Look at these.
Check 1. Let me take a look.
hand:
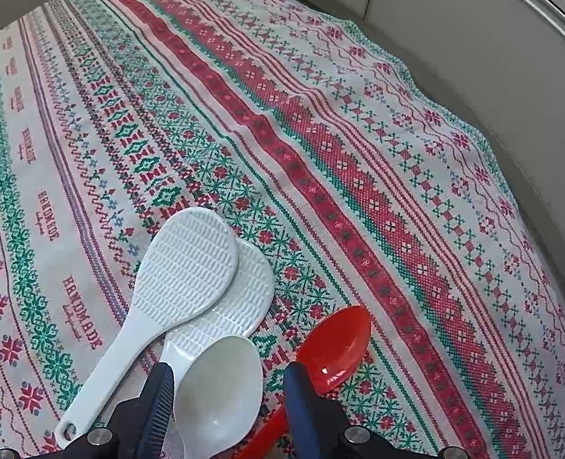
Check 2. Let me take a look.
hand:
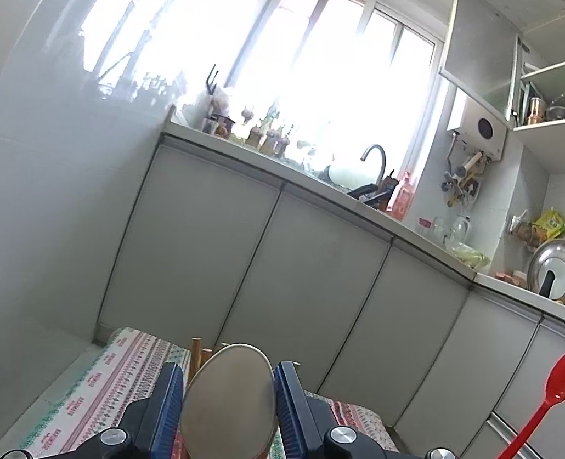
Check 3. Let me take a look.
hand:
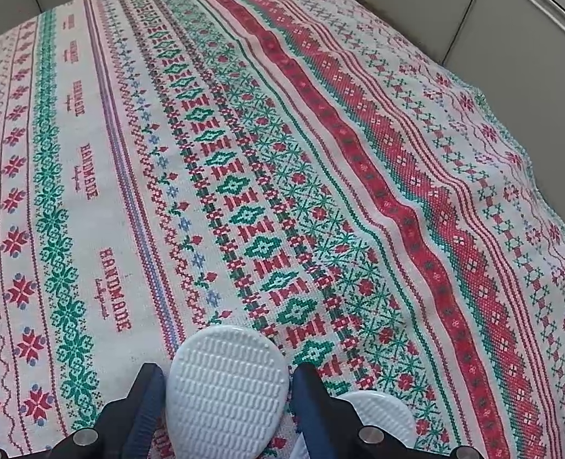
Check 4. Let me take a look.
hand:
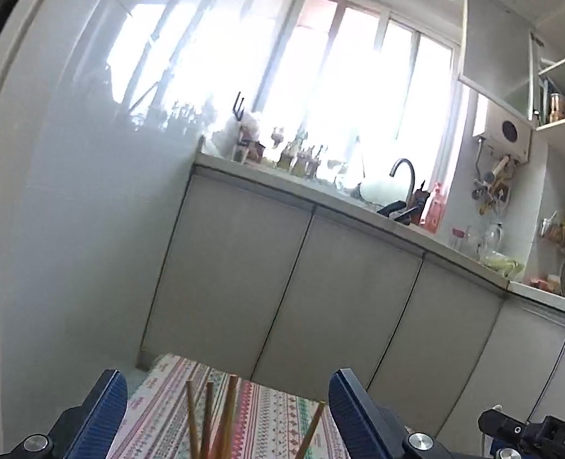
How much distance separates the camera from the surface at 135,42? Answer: 47.0 centimeters.
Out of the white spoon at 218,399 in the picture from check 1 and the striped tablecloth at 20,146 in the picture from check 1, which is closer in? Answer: The white spoon.
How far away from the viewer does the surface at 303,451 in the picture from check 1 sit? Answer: 8.0 centimeters.
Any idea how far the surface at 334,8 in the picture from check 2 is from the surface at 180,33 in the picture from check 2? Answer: 147.8 centimeters.
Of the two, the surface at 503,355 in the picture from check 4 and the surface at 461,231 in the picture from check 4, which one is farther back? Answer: The surface at 461,231 in the picture from check 4.
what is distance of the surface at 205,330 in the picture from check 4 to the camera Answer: 105.9 centimeters.
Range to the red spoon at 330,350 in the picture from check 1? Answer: 14.5 centimeters.
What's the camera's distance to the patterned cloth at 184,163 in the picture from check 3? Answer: 16.5 centimeters.
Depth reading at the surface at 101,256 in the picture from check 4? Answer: 61.6 centimeters.
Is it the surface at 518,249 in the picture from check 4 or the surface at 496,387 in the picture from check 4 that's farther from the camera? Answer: The surface at 518,249 in the picture from check 4.
